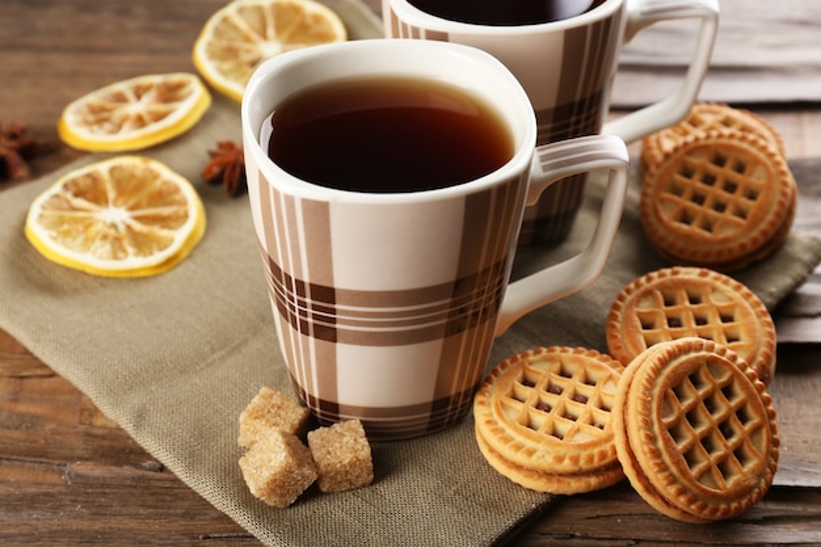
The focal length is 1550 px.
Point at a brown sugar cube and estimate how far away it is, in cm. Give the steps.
Pixel: (278, 468)
Edge pixels: (265, 434), (291, 503)
Apparent span = √((291 − 265)² + (503 − 434)²) = 74 px
Real span ≈ 2.0 cm
Distance from the camera = focal length × real span / apparent span = 1550 × 2.0 / 74 = 41.9 cm
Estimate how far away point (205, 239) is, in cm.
53.1
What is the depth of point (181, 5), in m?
0.657
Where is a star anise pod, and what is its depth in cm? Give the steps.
Pixel: (227, 168)
Edge pixels: (220, 141), (235, 196)
Apparent span = √((235 − 220)² + (196 − 141)²) = 57 px
Real span ≈ 2.0 cm
Distance from the camera = focal length × real span / apparent span = 1550 × 2.0 / 57 = 54.4 cm
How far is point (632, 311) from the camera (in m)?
0.480
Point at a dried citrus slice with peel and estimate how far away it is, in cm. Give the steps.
Pixel: (117, 218)
Edge pixels: (25, 224), (203, 213)
Apparent span = √((203 − 25)² + (224 − 213)²) = 178 px
Real span ≈ 6.1 cm
Distance from the camera = focal length × real span / apparent span = 1550 × 6.1 / 178 = 53.1 cm
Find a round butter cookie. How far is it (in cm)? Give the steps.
Pixel: (695, 430)
Edge pixels: (660, 344), (729, 517)
Apparent span = √((729 − 660)² + (517 − 344)²) = 186 px
Real span ≈ 5.2 cm
Distance from the camera = focal length × real span / apparent span = 1550 × 5.2 / 186 = 43.3 cm
